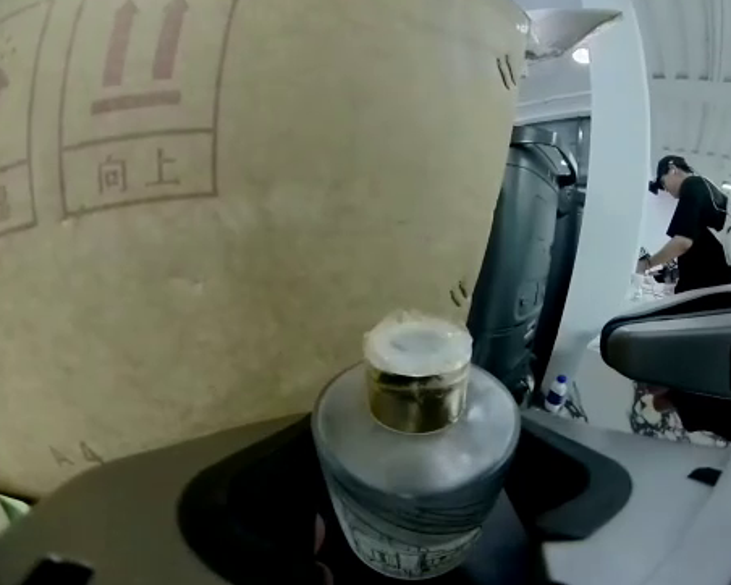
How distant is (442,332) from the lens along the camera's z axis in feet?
0.260

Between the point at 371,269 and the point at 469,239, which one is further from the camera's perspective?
the point at 469,239

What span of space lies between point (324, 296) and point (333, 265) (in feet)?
0.043

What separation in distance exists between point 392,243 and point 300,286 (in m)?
0.042

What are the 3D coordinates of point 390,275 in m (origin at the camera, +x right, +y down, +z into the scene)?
(0.011, -0.008, 0.111)

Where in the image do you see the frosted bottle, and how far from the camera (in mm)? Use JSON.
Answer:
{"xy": [414, 469], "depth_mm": 59}

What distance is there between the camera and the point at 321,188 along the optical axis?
82 mm

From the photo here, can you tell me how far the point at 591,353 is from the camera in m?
0.392

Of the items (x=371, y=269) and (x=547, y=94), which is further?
(x=547, y=94)

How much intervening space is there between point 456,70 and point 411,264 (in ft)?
0.304

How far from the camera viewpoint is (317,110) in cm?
7.0

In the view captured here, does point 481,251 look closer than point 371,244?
No

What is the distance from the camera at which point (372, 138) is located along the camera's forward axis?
0.082m

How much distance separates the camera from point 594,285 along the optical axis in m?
0.720

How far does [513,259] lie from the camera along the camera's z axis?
0.590m

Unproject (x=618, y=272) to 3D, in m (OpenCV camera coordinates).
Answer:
(0.958, -0.080, 0.625)

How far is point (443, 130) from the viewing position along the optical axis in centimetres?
9.1
